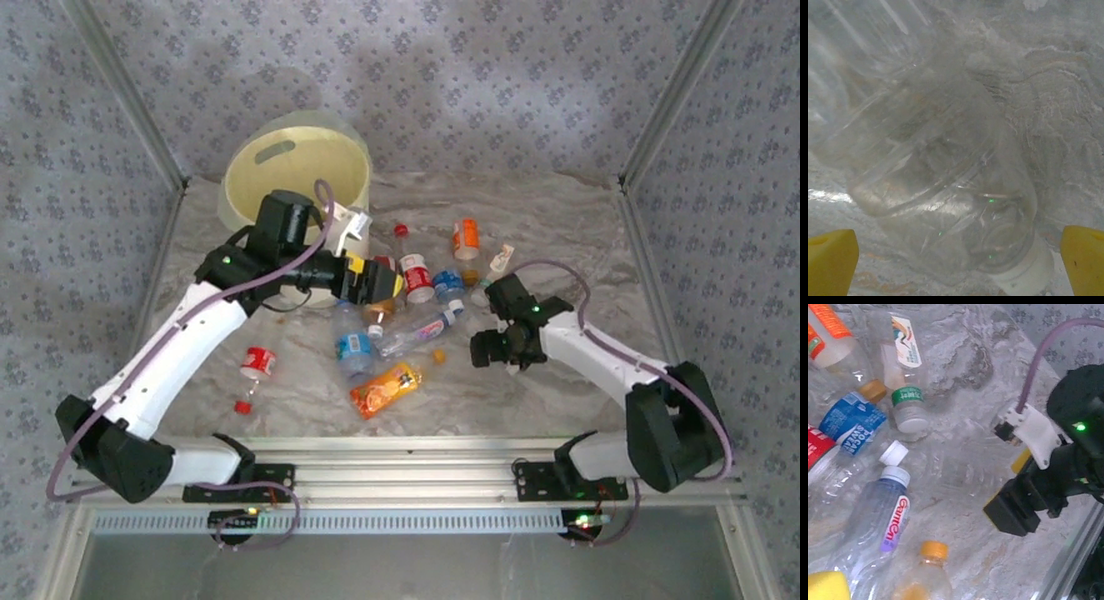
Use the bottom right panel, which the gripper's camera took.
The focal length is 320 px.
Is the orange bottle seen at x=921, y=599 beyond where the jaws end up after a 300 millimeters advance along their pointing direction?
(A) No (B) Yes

(A)

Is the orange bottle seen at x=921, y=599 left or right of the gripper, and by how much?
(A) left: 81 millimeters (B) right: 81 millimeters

(A)

